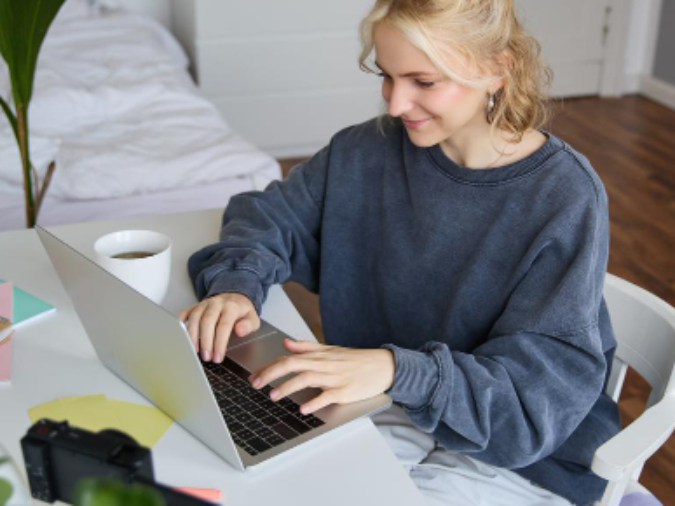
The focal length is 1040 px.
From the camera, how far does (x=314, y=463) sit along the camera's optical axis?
104cm

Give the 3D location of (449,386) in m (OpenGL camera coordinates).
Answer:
(0.12, -0.14, -1.11)

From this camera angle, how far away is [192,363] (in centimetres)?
93

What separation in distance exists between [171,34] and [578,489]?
10.0 ft

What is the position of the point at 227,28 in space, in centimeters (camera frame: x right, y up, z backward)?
(-39, 80, -371)

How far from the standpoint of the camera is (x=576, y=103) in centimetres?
485

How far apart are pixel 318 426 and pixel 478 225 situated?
39 cm

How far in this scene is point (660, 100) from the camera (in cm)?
486

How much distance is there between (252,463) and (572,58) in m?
4.18

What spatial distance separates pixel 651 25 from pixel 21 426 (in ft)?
14.4

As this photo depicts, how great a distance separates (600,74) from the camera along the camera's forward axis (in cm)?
495

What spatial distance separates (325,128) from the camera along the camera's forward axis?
3.99m

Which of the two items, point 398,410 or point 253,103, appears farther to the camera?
point 253,103

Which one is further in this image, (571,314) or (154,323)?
(571,314)

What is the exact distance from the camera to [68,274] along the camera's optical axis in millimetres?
1100

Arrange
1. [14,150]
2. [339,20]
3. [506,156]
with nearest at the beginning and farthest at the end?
[506,156] → [14,150] → [339,20]

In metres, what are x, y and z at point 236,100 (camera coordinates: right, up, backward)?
(-0.37, 0.56, -3.83)

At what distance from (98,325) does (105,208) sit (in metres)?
1.23

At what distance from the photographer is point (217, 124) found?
2722 millimetres

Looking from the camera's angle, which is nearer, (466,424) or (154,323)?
(154,323)

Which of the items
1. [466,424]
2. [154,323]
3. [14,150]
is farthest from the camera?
[14,150]

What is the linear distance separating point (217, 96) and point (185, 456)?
2.89 metres

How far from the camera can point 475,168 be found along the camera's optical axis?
135cm
